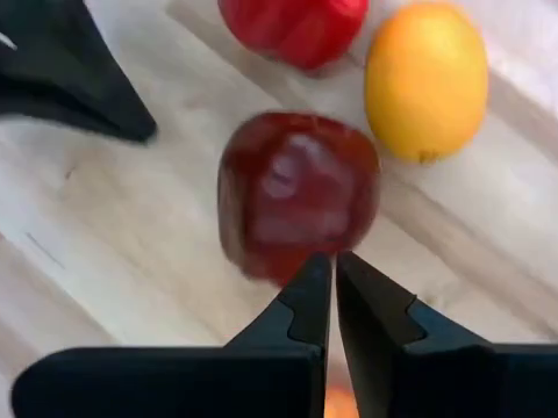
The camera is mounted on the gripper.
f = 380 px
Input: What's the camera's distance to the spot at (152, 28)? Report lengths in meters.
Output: Its depth is about 0.235 meters.
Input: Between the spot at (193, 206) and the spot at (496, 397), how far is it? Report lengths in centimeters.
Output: Straight line: 21.4 centimeters.
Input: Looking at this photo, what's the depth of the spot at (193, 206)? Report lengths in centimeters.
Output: Roughly 23.5 centimeters from the viewpoint.
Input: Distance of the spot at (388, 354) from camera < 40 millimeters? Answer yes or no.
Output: No
